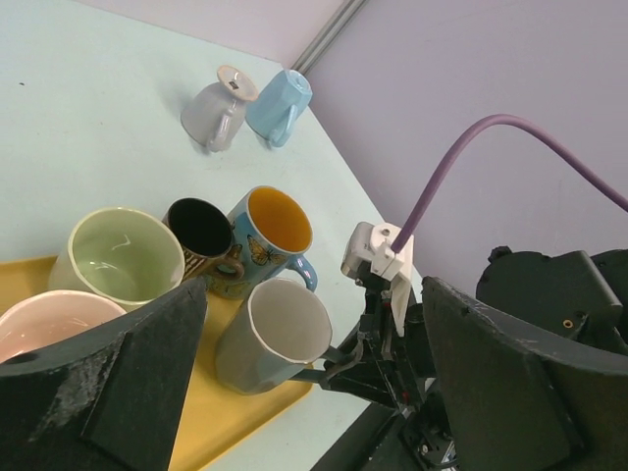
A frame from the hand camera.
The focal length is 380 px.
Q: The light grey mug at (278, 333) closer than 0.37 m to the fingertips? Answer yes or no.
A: Yes
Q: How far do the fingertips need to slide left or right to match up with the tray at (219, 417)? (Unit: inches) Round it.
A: Left by 4 in
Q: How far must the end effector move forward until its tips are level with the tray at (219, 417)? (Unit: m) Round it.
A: 0.02 m
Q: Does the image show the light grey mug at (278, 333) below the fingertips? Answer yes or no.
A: Yes
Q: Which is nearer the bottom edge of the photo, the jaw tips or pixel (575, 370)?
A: Pixel (575, 370)
